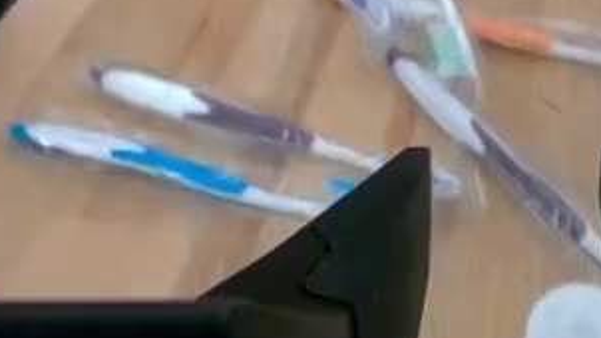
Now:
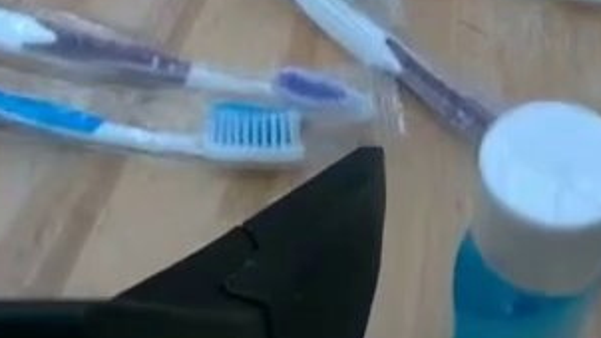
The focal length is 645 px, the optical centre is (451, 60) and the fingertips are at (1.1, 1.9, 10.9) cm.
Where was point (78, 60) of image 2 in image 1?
[226, 130]
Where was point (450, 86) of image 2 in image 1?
[525, 169]
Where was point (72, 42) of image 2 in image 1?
[221, 114]
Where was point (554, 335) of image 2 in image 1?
out of view
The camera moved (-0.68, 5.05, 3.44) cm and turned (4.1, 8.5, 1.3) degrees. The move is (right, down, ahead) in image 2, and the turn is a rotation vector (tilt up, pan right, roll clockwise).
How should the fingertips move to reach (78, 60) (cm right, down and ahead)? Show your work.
Same point in image 1: (226, 130)
Lens distortion: small
Without the rotation = (226, 130) rotated by (-4.1, -8.5, -1.3) degrees = (111, 190)
Parallax in y = 190 - 60 = 130 px
Pixels from centre = 190 - 60 = 130 px
Depth = (focal length × move down - pixels from centre × move ahead) / parallax = (645 × 5.05 - 130 × 3.44) / 130 = (3257.25 - 447.2) / 130 = 2810.05 / 130 = 21.6 cm
Right of the camera = (x - centre x) × depth / focal length = (78 - 451) × 21.6 / 645 = -12.5 cm
Down from the camera = (y - centre y) × depth / focal length = (60 - 60) × 21.6 / 645 = 0.0 cm
From the fingertips = (right, down, depth) - fingertips = (-12.5, 0.0, 21.6) - (1.1, 1.9, 10.9) = (-13.6, -1.9, 10.7) cm
Is that point where the fingertips would close? no
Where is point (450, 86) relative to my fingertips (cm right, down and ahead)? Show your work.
Same point in image 1: (525, 169)
Lens distortion: small
Without the rotation = (525, 169) rotated by (-4.1, -8.5, -1.3) degrees = (432, 216)
Parallax in y = 216 - 86 = 130 px
Pixels from centre = 216 - 60 = 156 px
Depth = (focal length × move down - pixels from centre × move ahead) / parallax = (645 × 5.05 - 156 × 3.44) / 130 = (3257.25 - 536.64) / 130 = 2720.61 / 130 = 20.9 cm
Right of the camera = (x - centre x) × depth / focal length = (450 - 451) × 20.9 / 645 = 0.0 cm
Down from the camera = (y - centre y) × depth / focal length = (86 - 60) × 20.9 / 645 = 0.8 cm
From the fingertips = (right, down, depth) - fingertips = (0.0, 0.8, 20.9) - (1.1, 1.9, 10.9) = (-1.1, -1.1, 10.0) cm
Is that point where the fingertips would close? no
